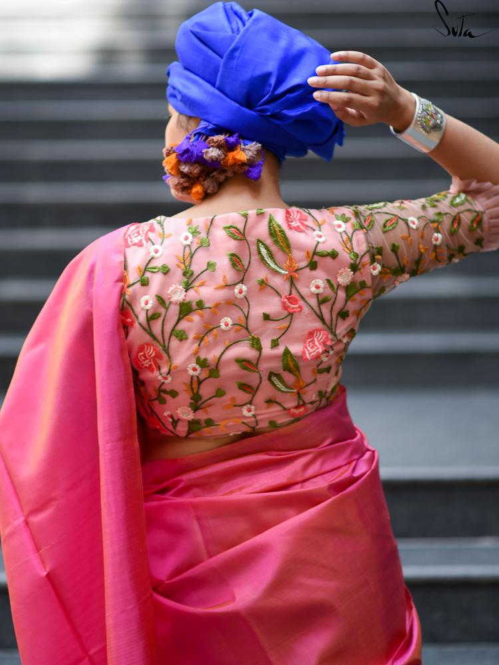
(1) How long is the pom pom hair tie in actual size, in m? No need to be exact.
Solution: 0.1
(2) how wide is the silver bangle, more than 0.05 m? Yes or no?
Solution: yes
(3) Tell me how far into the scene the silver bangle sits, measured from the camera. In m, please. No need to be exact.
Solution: 1.4
